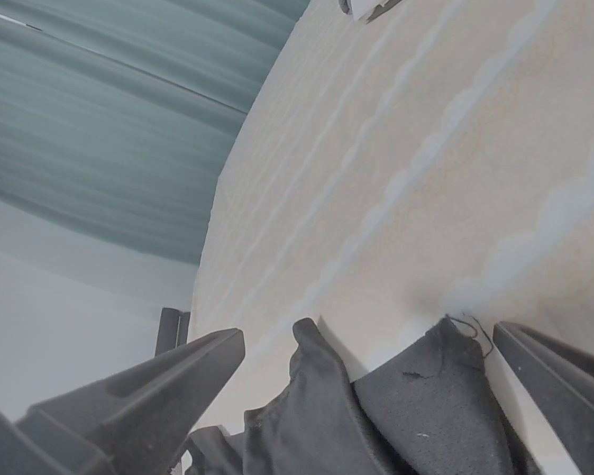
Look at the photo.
Looking through the camera, the spot at <499, 49> is about 9.6cm away.
The spot at <490, 186> is at a depth of 9.7cm.
In this image, the depth of the spot at <234, 417> is roughly 35.1cm.
From where the picture was taken, the spot at <425, 324> is about 11.7cm away.
